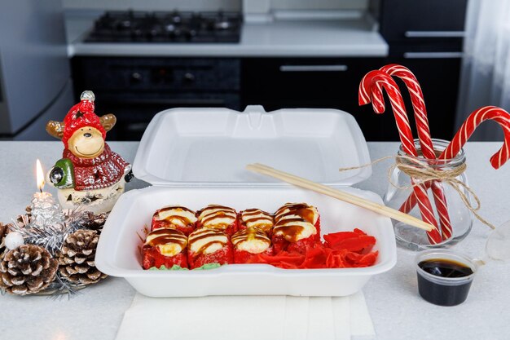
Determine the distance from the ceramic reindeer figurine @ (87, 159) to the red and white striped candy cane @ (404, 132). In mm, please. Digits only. 271
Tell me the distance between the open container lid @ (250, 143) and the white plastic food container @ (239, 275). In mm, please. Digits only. 304
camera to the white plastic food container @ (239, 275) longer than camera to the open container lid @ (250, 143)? no
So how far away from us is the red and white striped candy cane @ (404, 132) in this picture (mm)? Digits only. 822
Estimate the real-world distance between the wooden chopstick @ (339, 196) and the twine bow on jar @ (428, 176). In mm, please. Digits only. 77
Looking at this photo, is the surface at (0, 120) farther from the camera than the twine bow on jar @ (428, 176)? yes
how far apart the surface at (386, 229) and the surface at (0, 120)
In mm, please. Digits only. 714
